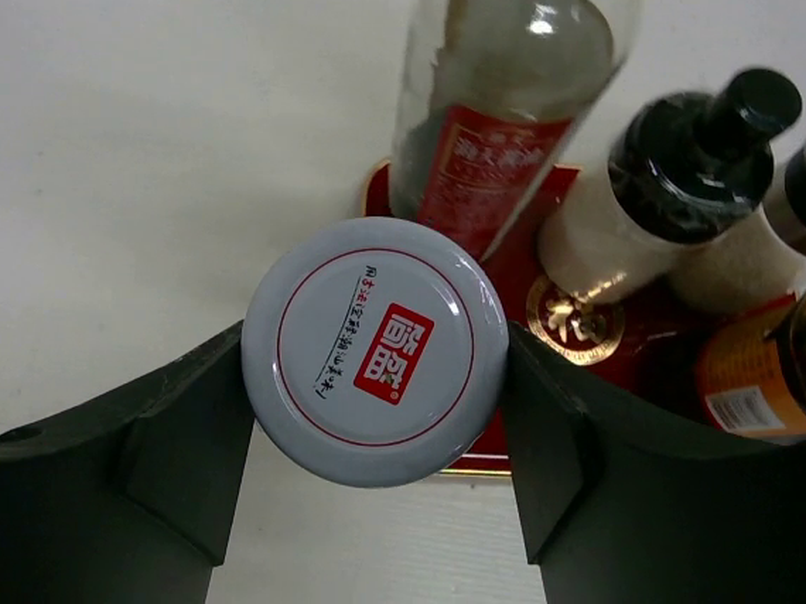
Do you think the white-lidded jar near (375, 341) or the black-topped jar near (690, 169) is closer to the camera?
white-lidded jar
In the real world, how wide is the white-lidded jar near (375, 341) in centimeters? Digits only.
5.8
Teleop here, how wide is the black-topped jar near (690, 169) so I can set the jaws in centimeters? Digits only.
5.5
